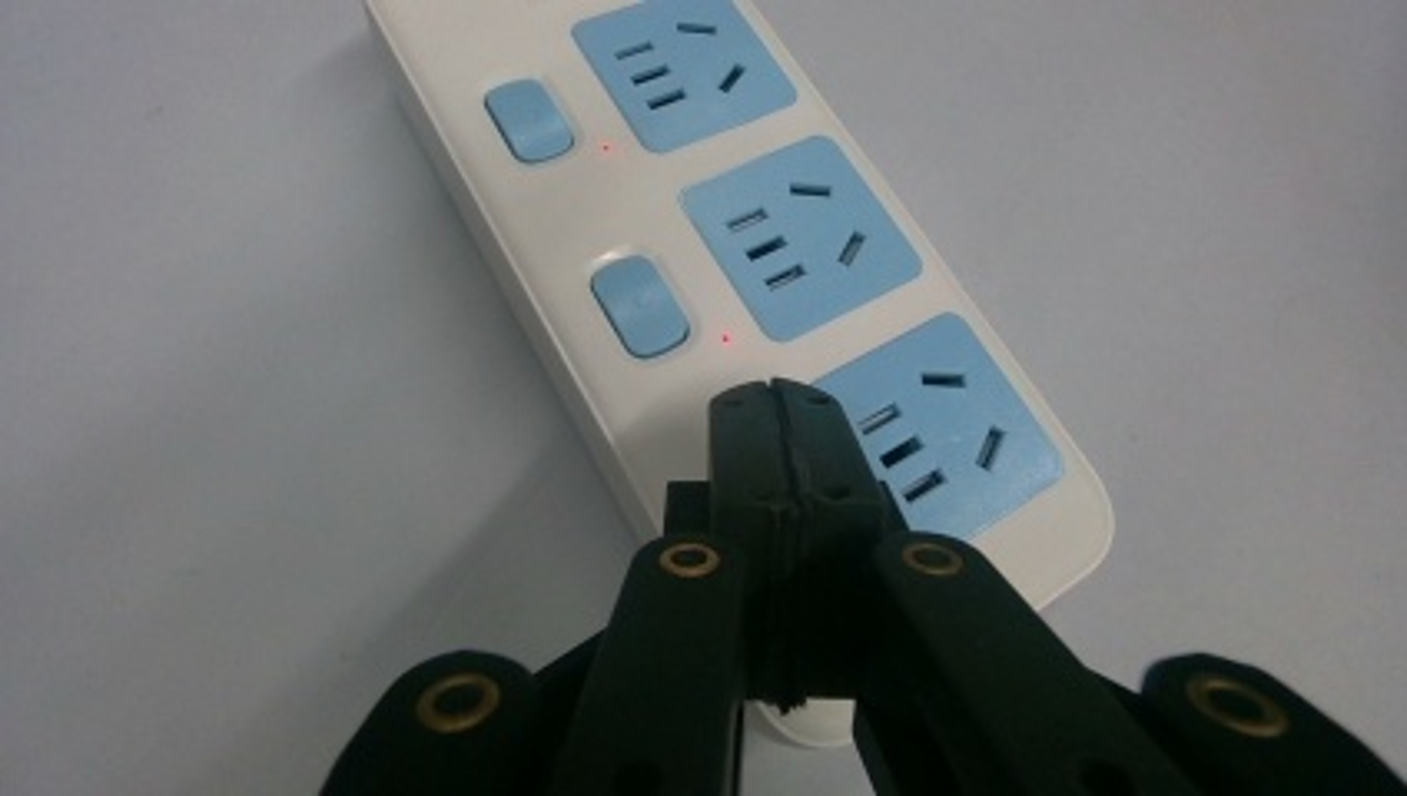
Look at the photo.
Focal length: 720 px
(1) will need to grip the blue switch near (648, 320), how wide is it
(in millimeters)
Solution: about 11 millimeters
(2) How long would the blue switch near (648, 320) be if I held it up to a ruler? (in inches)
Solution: about 0.7 inches
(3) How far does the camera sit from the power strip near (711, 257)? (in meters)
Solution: about 0.125 meters
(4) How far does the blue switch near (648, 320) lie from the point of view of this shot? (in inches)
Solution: about 4.7 inches
